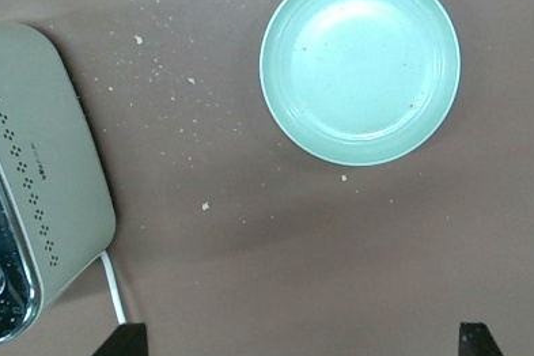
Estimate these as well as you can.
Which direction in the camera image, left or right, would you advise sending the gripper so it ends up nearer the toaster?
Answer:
left
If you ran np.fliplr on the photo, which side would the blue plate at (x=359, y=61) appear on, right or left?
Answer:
left
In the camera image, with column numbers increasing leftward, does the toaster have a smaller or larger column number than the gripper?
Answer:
larger
